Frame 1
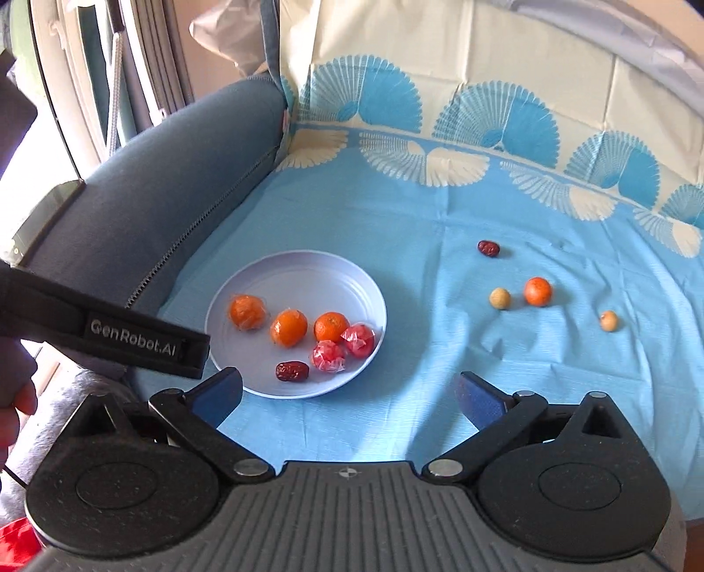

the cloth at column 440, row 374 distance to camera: 31.3 cm.
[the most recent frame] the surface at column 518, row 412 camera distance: 7.8 cm.
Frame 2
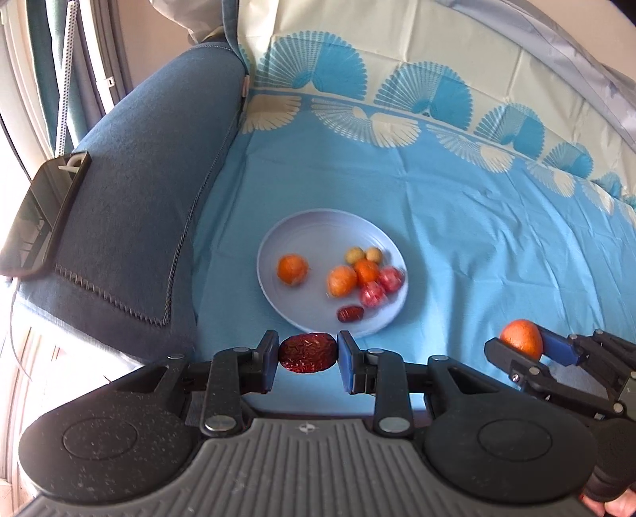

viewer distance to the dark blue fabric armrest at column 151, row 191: 28.4 cm.
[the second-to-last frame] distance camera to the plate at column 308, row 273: 40.0 cm.
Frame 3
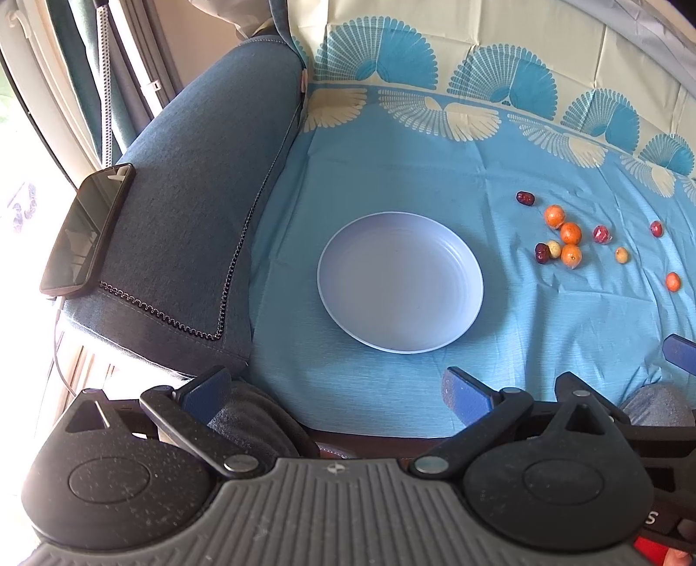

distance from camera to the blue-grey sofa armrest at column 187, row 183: 30.2 cm.
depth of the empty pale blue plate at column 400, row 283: 38.3 cm.
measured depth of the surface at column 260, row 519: 4.4 cm.
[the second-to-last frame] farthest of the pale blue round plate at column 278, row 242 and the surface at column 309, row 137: The surface at column 309, row 137.
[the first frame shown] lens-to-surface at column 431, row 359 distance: 32.8 cm.
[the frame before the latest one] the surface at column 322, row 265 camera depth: 39.4 cm.
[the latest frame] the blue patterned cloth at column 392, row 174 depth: 49.4 cm.
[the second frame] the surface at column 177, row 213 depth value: 33.6 cm.
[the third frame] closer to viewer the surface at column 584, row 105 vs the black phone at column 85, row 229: The black phone at column 85, row 229.
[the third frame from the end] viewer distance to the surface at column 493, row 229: 46.3 cm.
